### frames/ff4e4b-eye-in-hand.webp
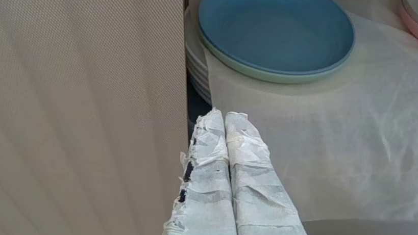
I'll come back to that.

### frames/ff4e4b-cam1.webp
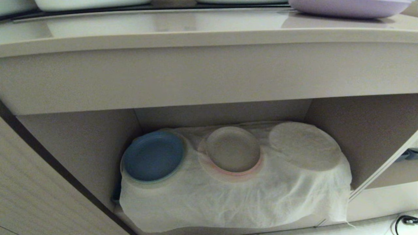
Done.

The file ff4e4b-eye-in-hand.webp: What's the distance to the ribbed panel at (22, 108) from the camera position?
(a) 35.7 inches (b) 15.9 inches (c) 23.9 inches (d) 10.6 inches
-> d
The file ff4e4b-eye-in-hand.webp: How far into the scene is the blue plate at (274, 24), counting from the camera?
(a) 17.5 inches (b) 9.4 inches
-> a
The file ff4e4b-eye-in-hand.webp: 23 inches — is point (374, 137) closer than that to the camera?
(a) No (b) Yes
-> b
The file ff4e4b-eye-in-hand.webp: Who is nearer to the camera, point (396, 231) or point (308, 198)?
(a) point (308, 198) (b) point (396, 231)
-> a
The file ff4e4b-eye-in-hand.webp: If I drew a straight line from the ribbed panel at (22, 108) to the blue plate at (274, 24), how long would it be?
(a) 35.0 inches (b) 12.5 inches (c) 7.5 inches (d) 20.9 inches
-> b
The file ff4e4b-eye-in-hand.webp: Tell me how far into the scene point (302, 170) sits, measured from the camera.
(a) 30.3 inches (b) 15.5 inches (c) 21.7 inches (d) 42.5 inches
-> b
